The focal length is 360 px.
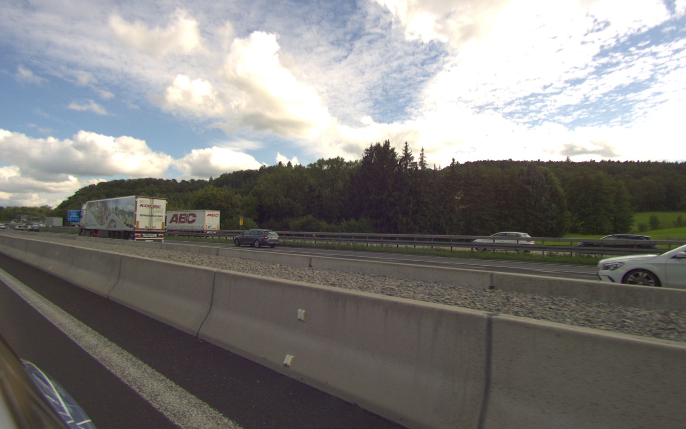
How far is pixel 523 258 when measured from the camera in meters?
19.8

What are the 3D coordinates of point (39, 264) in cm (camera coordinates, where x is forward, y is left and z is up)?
(1128, 945, -157)

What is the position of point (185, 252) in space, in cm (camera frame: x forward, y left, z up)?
(1035, 442, -110)

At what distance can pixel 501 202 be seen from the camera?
71.8 metres

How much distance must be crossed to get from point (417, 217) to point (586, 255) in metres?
47.9

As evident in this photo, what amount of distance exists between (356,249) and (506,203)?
2253 inches

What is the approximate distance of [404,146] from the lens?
7014cm

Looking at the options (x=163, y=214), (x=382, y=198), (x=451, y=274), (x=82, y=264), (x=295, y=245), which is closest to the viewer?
(x=82, y=264)

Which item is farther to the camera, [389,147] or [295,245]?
[389,147]

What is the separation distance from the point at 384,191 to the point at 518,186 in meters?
29.6

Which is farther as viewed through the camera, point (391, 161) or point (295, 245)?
point (391, 161)

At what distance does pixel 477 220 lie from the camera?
71169mm

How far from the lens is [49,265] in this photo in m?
10.5

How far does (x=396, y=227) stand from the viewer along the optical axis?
68.1 m

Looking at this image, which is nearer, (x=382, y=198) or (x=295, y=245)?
(x=295, y=245)

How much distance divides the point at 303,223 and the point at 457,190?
31888mm

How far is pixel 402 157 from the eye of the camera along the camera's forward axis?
6888cm

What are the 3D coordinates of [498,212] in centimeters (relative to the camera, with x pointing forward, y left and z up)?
(7183, -3241, 21)

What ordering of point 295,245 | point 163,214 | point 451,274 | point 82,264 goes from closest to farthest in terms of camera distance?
point 82,264 < point 451,274 < point 295,245 < point 163,214

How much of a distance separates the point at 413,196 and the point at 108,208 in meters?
50.7

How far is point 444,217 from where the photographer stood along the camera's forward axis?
69.6 meters

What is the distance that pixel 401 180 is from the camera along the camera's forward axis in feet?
232

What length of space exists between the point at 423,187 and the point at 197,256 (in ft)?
216
